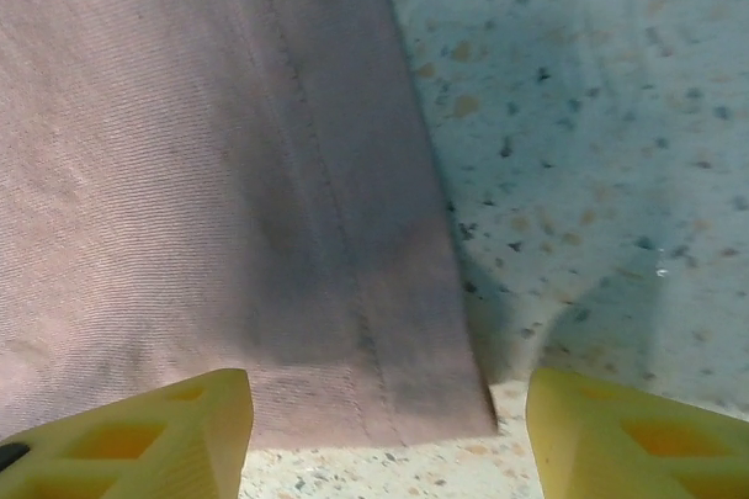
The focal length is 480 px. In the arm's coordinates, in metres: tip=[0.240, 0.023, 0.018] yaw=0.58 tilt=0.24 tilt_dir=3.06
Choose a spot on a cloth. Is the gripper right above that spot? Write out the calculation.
Cloth: at (213, 192)
Going straight down, the gripper lands at: (395, 366)
Offset right in the image ≈ -0.036 m
Offset up in the image ≈ 0.037 m
Image right, in the arm's axes = (cos(yaw), sin(yaw)) = (cos(0.58), sin(0.58)) = (0.836, 0.548)
Image up, in the arm's axes = (-sin(yaw), cos(yaw)) = (-0.548, 0.836)
Move = offset right × image right + offset up × image up = -0.036 × (0.836, 0.548) + 0.037 × (-0.548, 0.836) = (-0.050, 0.011) m
New position = tip + move = (0.240, 0.023) + (-0.050, 0.011) = (0.190, 0.034) m
Length of the move = √((-0.050)² + 0.011²) = 0.051 m
Lined up (within 0.02 m)? 0.051 ≥ 0.02, so no
